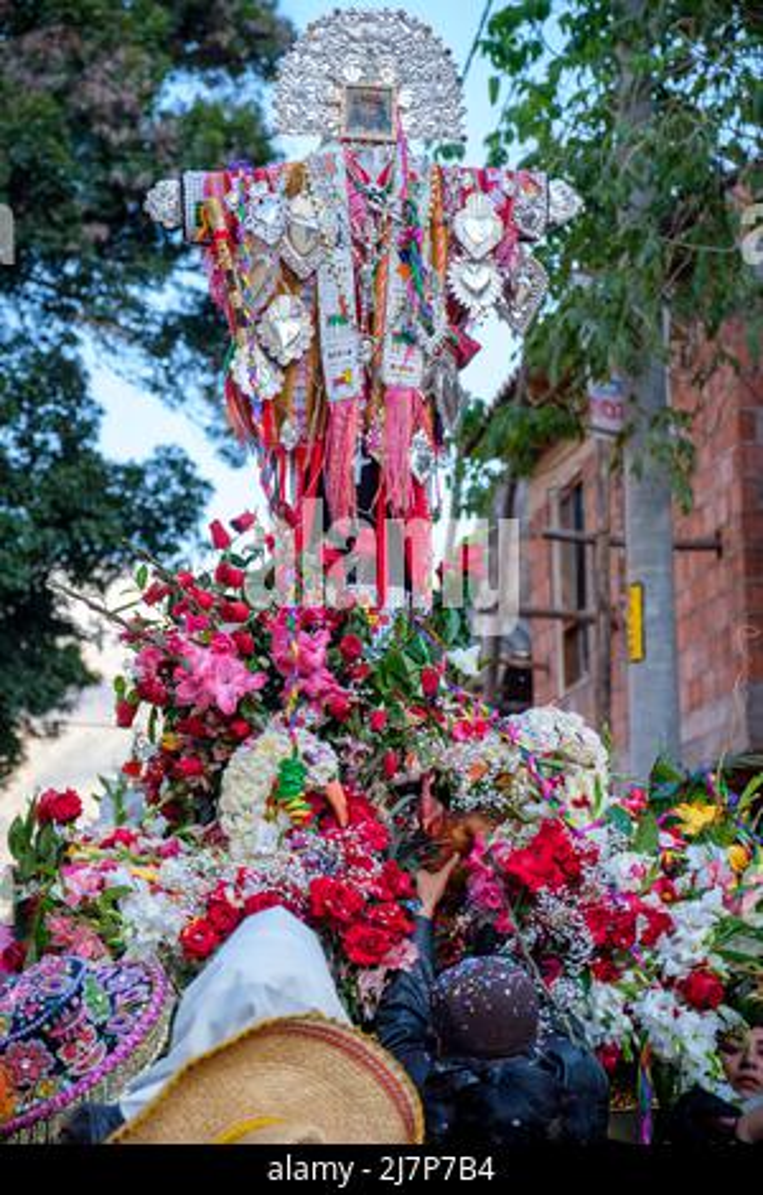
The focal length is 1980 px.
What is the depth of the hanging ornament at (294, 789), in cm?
503.5
